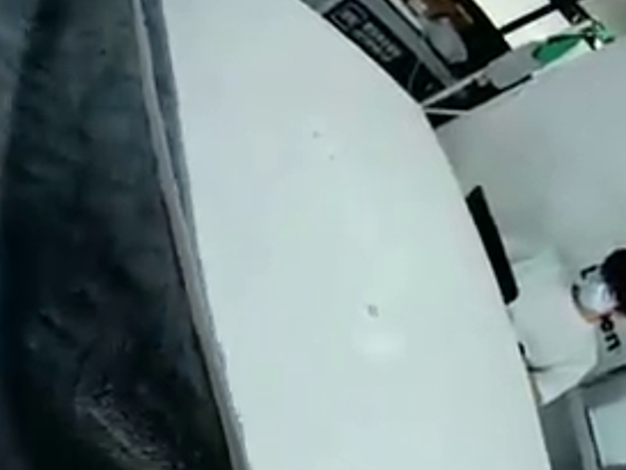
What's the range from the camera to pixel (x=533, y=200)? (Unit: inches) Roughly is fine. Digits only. 97
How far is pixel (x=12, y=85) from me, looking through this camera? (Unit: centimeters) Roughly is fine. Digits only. 25
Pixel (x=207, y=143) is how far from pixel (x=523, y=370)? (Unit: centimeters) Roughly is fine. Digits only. 78
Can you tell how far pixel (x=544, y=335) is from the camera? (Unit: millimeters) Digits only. 1402
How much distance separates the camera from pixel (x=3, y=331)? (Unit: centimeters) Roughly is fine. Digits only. 18
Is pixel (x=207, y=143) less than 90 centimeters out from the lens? yes
